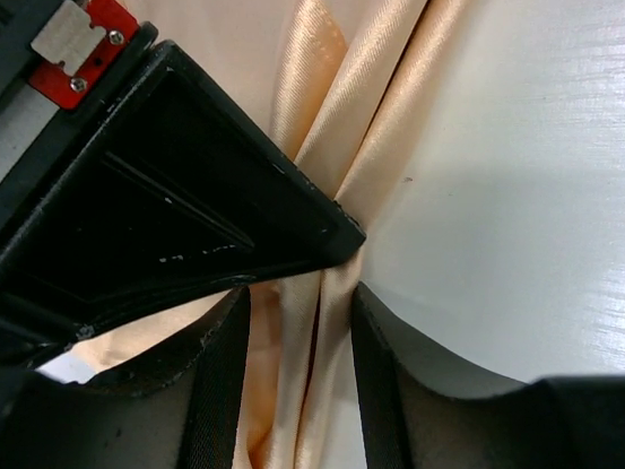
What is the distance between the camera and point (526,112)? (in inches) about 4.7 inches
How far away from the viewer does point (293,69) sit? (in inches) about 5.6 inches
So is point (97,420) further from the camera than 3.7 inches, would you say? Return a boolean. false
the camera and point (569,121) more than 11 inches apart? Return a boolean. false
